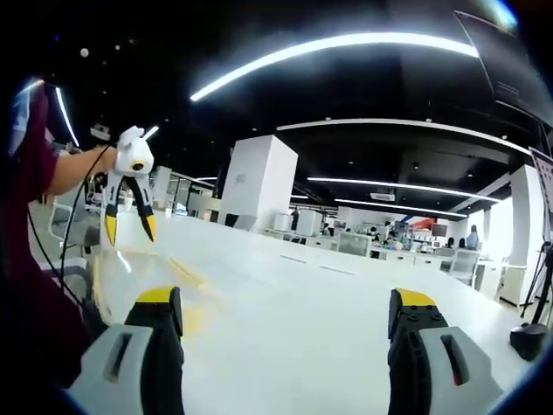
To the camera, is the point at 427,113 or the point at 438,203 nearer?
the point at 427,113

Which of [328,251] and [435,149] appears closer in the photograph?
[328,251]

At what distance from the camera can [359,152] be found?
137.02 inches

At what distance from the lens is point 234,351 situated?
0.385 feet

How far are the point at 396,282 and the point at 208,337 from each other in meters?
0.523

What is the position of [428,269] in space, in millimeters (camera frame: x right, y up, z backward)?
(801, -327, -691)

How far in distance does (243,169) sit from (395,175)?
11.816 ft

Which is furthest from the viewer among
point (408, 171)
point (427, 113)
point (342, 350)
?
point (408, 171)

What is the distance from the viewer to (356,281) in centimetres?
42.4

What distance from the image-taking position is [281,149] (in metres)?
3.638

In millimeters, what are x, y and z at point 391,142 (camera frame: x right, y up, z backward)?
(2142, 1232, -2827)

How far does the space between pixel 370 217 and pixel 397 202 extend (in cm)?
96.0

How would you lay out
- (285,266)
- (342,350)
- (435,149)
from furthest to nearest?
(435,149)
(285,266)
(342,350)

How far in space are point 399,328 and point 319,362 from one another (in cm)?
9.5

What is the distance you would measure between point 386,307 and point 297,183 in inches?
196.70

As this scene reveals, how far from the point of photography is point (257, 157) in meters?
3.478

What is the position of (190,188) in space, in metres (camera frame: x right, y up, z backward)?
(-3.003, 0.680, -5.976)

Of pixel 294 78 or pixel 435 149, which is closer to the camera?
pixel 294 78

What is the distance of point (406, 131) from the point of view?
238.6 cm

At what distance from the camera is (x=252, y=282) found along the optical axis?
0.317m

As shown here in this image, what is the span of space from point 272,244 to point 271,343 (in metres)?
0.843

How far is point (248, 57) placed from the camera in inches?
72.71

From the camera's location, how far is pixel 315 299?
0.278 meters
